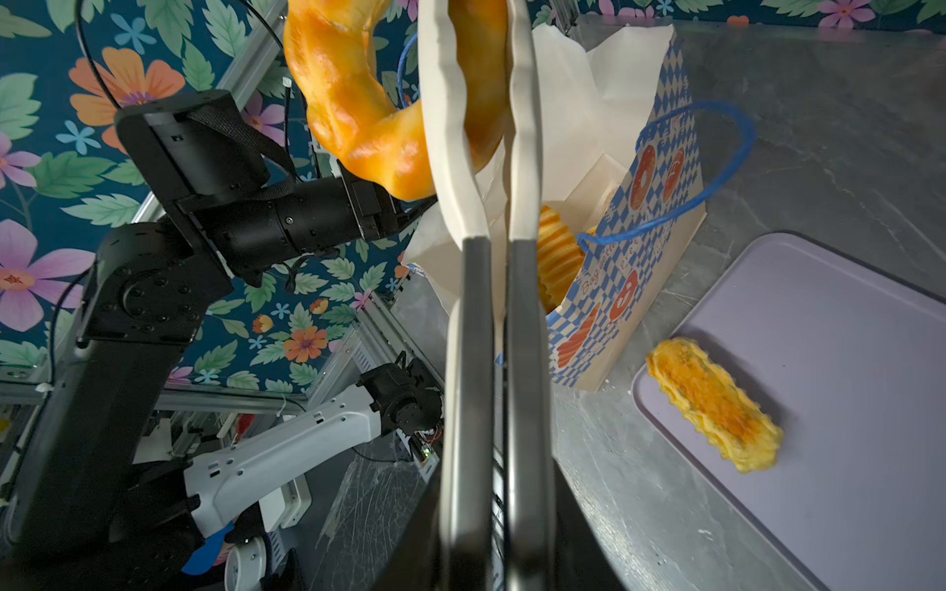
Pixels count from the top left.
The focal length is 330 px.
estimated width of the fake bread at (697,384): 0.058 m
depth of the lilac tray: 0.354 m
